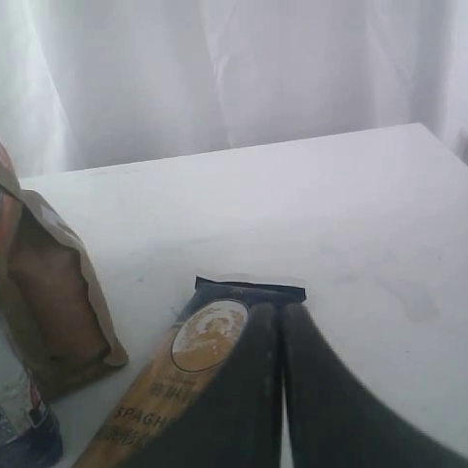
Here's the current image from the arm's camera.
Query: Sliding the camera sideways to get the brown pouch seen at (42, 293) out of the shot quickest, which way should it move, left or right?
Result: Right.
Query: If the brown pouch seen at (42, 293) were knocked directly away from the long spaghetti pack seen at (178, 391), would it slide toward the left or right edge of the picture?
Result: Left.
